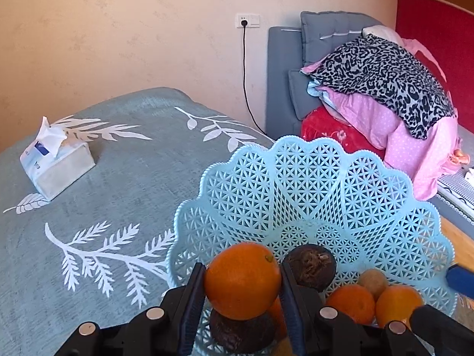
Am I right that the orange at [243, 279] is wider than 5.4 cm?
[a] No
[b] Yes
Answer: a
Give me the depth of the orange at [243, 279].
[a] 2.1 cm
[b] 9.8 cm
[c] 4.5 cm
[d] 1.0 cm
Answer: b
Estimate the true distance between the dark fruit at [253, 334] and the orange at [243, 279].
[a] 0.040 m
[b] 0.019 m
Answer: a
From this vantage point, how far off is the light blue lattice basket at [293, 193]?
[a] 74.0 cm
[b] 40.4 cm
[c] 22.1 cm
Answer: c
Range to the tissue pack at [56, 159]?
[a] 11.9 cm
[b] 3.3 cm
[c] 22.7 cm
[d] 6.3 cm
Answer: c
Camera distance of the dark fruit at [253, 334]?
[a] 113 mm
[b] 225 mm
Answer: a
